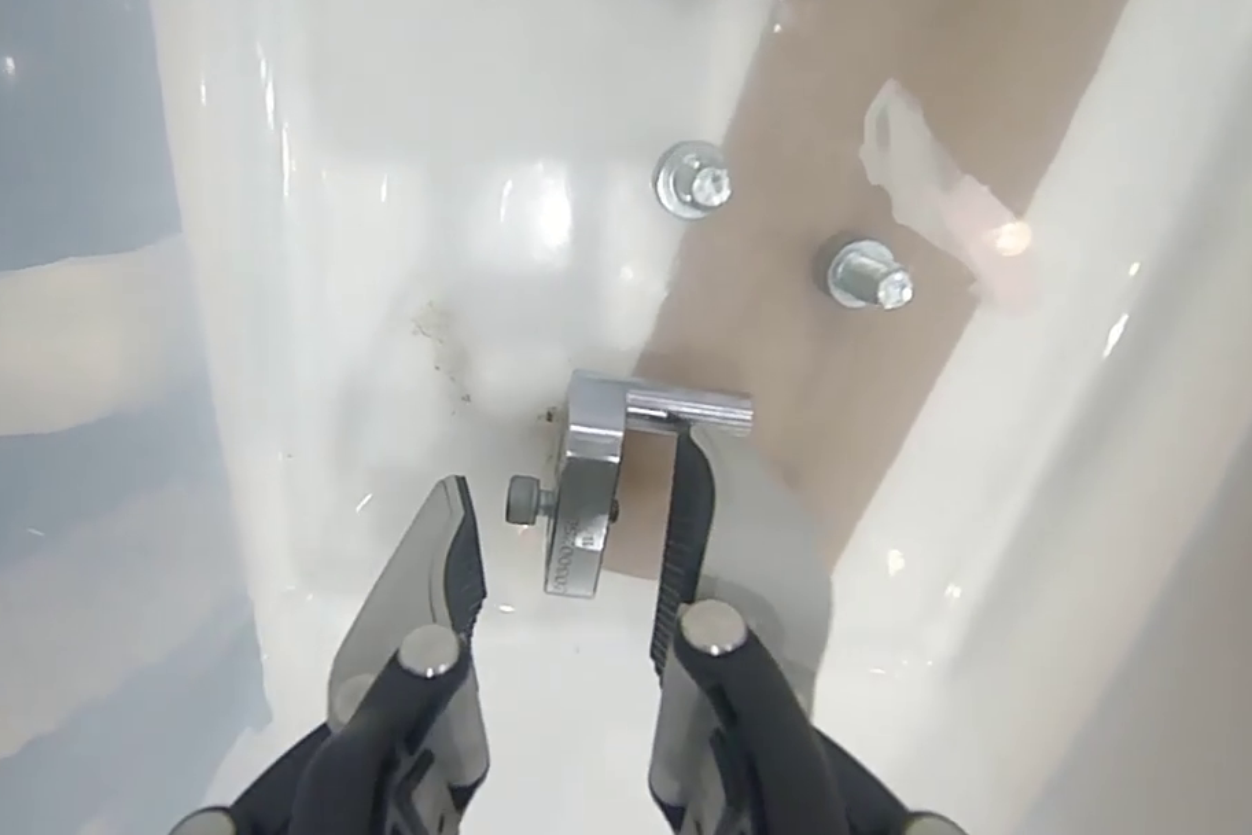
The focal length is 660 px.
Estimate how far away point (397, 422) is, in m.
0.14
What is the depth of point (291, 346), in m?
0.13
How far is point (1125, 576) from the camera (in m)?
0.17
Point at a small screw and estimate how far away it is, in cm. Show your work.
Position in the image: (695, 183)
Opposite edges: (658, 196), (726, 162)
Apparent span = sqrt((726 - 658)**2 + (196 - 162)**2) = 76 px
Real span ~ 1.3 cm
Distance from the camera = focal length * real span / apparent span = 660 * 1.3 / 76 = 11.3 cm
